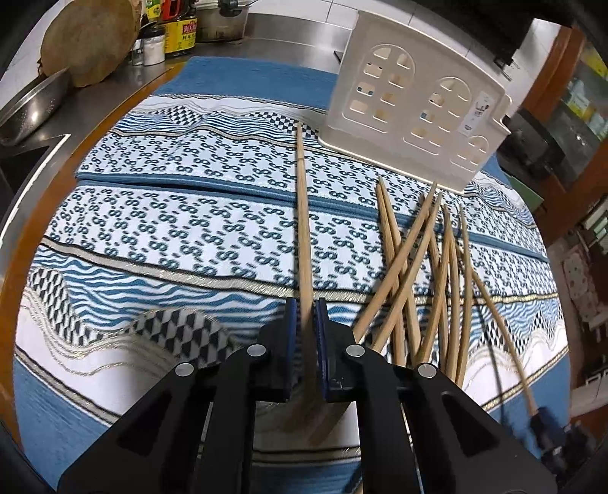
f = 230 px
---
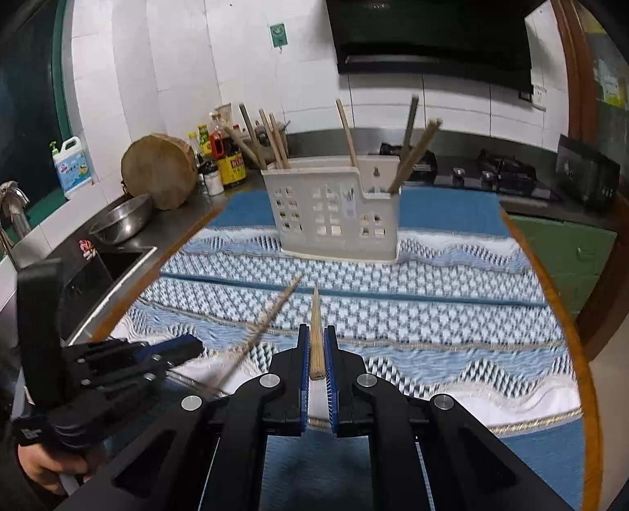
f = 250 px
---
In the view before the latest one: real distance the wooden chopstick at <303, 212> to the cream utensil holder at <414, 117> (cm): 14
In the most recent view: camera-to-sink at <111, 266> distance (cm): 56
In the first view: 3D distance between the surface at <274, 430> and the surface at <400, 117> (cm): 25
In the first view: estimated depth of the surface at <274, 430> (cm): 9
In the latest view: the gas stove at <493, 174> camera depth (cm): 71
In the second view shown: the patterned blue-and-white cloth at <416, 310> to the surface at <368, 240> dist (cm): 12
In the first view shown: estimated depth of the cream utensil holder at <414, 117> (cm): 17
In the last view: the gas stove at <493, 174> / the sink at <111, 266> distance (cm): 130
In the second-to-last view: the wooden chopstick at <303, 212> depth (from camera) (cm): 16
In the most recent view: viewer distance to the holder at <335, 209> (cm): 33
